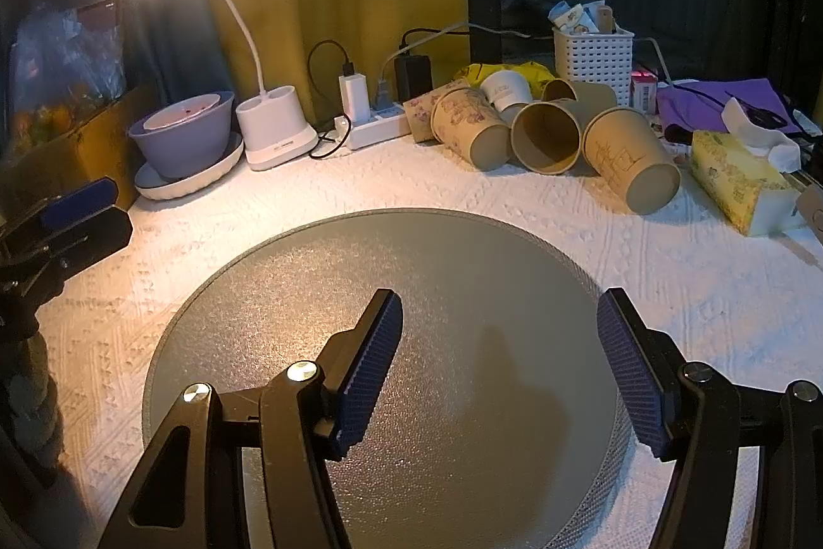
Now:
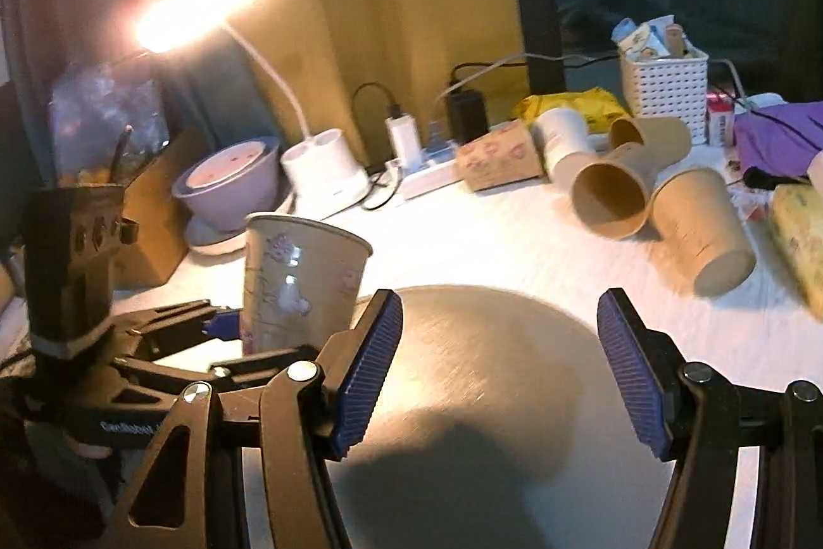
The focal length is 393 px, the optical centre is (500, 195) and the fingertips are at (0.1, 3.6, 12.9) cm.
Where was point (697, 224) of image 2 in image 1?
[627, 143]
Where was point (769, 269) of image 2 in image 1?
[692, 196]
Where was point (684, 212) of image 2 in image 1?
[614, 136]
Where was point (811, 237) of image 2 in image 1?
[728, 164]
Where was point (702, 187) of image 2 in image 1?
[630, 120]
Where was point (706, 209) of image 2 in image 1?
[634, 134]
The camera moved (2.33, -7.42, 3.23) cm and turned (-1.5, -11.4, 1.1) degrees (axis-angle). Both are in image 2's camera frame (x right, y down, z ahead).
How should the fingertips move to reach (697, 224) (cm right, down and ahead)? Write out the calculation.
Same point in image 1: (627, 143)
Lens distortion: noticeable, but triangulation still works here
Corrected for the turn = (627, 143) rotated by (1.5, 11.4, -1.1) degrees = (720, 124)
Disparity in y = 124 - 224 = -100 px
Pixels from centre = 124 - 195 = -71 px
Depth = (focal length * move down - pixels from centre * move ahead) / disparity = (393 * (-7.42) - (-71) * 3.23) / (-100) = (-2916.06 - (-229.33)) / (-100) = -2686.73 / (-100) = 26.9 cm
Right of the camera ~ 14.8 cm
Down from the camera ~ 2.2 cm
From the fingertips = (right, down, depth) - fingertips = (14.8, 2.2, 26.9) - (0.1, 3.6, 12.9) = (14.7, -1.4, 14.0) cm
Is that point where the fingertips would close? no
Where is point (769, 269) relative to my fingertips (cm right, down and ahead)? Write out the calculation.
Same point in image 1: (692, 196)
Lens distortion: too large to triangulate
Estimated depth ~ 27.3 cm
Right of the camera ~ 22.8 cm
Down from the camera ~ 6.3 cm
From the fingertips = (right, down, depth) - fingertips = (22.8, 6.3, 27.3) - (0.1, 3.6, 12.9) = (22.7, 2.7, 14.4) cm
Is that point where the fingertips would close? no
